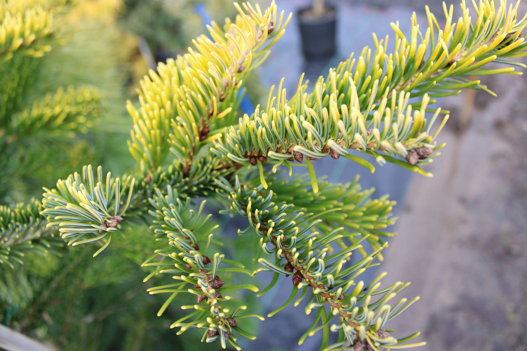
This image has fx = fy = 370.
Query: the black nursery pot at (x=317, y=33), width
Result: 0.18 metres
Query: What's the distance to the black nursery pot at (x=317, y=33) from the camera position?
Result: 1.84 metres
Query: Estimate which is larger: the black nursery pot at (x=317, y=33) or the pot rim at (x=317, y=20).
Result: The black nursery pot
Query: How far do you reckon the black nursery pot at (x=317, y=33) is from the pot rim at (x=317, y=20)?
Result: 0.08 metres
